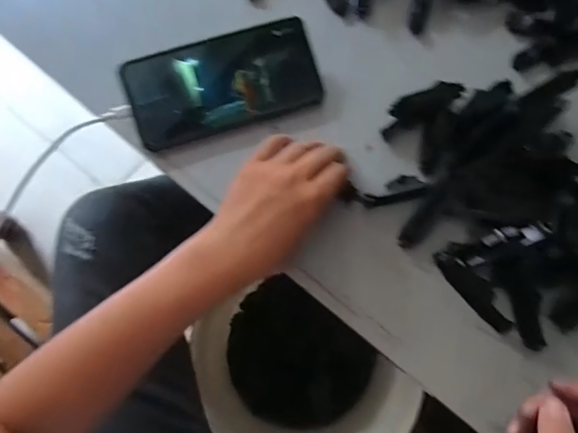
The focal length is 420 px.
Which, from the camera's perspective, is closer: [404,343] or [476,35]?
[404,343]

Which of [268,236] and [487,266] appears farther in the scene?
[487,266]

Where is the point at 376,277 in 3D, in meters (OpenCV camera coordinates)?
(0.075, 0.052, 0.360)

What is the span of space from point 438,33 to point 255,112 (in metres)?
0.204

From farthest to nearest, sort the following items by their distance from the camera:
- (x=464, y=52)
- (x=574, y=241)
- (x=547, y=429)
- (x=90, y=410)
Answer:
(x=464, y=52), (x=574, y=241), (x=90, y=410), (x=547, y=429)

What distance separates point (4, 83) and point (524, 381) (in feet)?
3.365

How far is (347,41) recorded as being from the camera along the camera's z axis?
0.401m

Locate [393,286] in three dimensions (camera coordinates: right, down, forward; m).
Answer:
(0.089, 0.060, 0.358)

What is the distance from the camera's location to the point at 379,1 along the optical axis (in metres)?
0.417

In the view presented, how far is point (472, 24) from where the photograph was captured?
41.5 cm

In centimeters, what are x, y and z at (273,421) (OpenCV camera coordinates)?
(-2.8, 36.8, 77.6)

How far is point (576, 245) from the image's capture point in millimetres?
339

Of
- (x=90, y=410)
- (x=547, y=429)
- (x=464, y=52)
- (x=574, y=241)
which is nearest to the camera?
(x=547, y=429)

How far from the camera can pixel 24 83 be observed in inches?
36.26

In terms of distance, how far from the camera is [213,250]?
0.303 m

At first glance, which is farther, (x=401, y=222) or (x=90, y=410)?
(x=401, y=222)

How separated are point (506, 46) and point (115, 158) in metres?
0.906

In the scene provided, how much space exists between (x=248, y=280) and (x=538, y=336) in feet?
0.764

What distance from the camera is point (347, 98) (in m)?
0.392

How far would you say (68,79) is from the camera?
440mm

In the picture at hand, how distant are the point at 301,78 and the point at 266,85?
33mm

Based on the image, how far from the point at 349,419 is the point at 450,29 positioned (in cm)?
65.0

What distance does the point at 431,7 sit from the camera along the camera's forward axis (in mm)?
418
